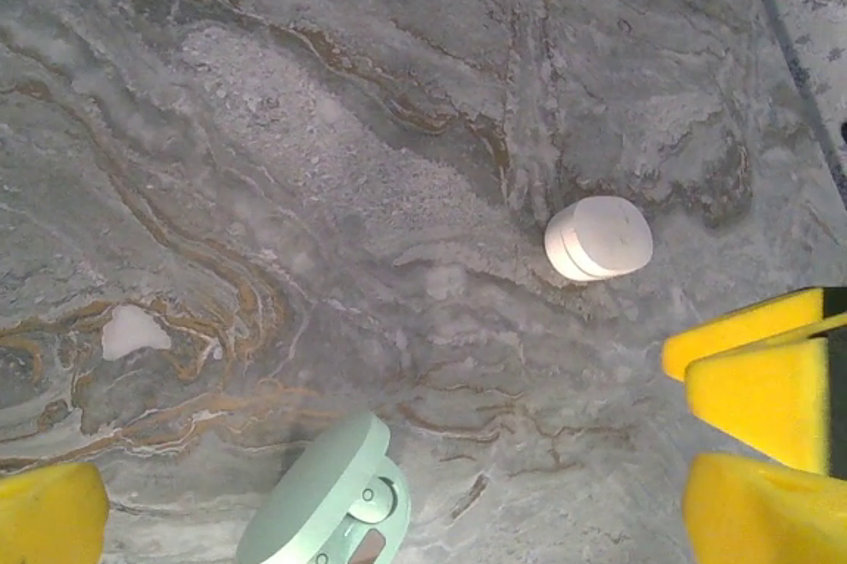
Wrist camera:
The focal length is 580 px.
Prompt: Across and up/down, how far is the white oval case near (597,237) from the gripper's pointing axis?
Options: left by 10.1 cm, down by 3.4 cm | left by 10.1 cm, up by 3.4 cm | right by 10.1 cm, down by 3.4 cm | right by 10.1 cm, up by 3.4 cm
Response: right by 10.1 cm, down by 3.4 cm

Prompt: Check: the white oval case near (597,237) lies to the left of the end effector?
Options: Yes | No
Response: No

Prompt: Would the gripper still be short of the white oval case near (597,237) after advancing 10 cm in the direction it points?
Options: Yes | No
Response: Yes

